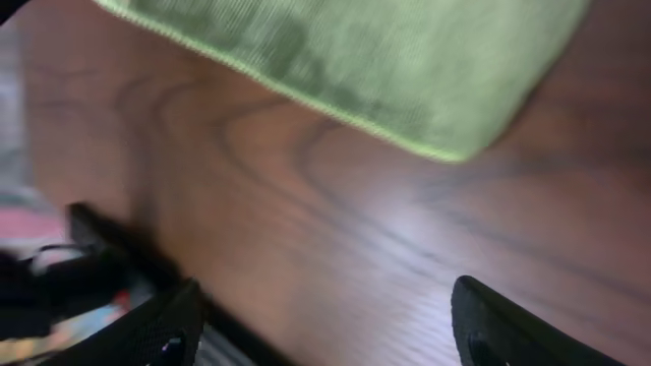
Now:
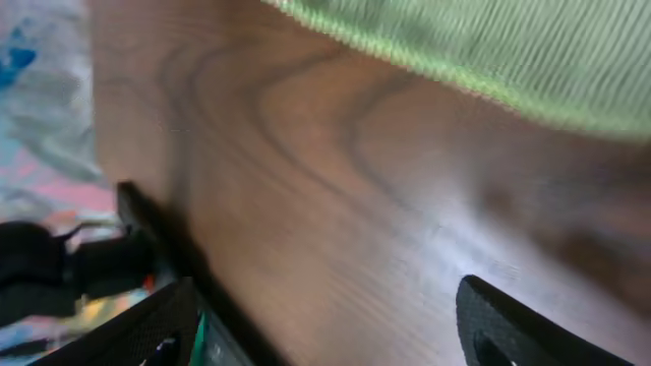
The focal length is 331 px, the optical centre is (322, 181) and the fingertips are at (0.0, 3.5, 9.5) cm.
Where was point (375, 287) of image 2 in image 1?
[335, 270]
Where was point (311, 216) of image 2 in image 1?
[280, 221]
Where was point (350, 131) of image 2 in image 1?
[303, 156]
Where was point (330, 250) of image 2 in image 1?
[299, 248]
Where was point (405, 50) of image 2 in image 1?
[334, 107]
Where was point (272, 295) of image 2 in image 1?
[247, 289]
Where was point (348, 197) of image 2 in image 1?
[307, 206]
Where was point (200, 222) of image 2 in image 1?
[171, 236]
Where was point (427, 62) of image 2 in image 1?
[349, 116]
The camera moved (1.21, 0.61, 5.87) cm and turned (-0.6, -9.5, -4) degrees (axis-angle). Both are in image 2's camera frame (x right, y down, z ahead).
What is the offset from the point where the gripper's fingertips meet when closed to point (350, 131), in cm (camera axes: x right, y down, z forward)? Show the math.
Match in image 1: (303, 156)
Lens distortion: small
Without the rotation = (303, 156) rotated by (0.6, 9.5, 4) degrees = (360, 153)
Shift in y = 153 - 131 = 22 px
Pixels from centre = 153 - 181 = -28 px
Depth = (focal length × move down - pixels from centre × move ahead) / shift = (331 × 0.61 - (-28) × 5.87) / 22 = (201.91 - (-164.36)) / 22 = 366.27 / 22 = 16.6 cm
Right of the camera = (x - centre x) × depth / focal length = (350 - 322) × 16.6 / 331 = 1.4 cm
Down from the camera = (y - centre y) × depth / focal length = (131 - 181) × 16.6 / 331 = -2.5 cm
Offset = (right, down, depth) - fingertips = (1.4, -2.5, 16.6) - (0.0, 3.5, 9.5) = (1.4, -6.0, 7.1) cm
Would closing now pinch that exact spot? no
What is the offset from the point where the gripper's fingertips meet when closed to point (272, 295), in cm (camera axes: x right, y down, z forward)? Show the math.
Match in image 1: (247, 289)
Lens distortion: small
Without the rotation = (247, 289) rotated by (0.6, 9.5, 4) degrees = (296, 279)
Shift in x = 296 - 272 = 24 px
Pixels from centre = 296 - 322 = -26 px
Depth = (focal length × move right - pixels from centre × move ahead) / shift = (331 × 1.21 - (-26) × 5.87) / 24 = (400.51 - (-152.62)) / 24 = 553.13 / 24 = 23.0 cm
Right of the camera = (x - centre x) × depth / focal length = (272 - 322) × 23.0 / 331 = -3.5 cm
Down from the camera = (y - centre y) × depth / focal length = (295 - 181) × 23.0 / 331 = 7.9 cm
Offset = (right, down, depth) - fingertips = (-3.5, 7.9, 23.0) - (0.0, 3.5, 9.5) = (-3.5, 4.4, 13.5) cm
Would closing now pinch that exact spot? no
